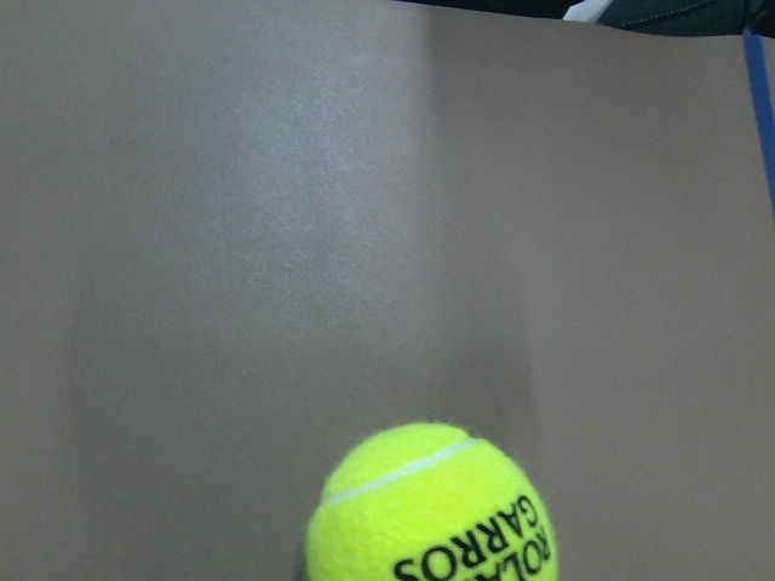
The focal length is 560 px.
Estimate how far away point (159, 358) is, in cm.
18.7
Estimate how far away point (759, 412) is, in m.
0.232
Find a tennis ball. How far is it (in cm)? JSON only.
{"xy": [426, 502], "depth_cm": 13.2}
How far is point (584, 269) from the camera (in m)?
0.234
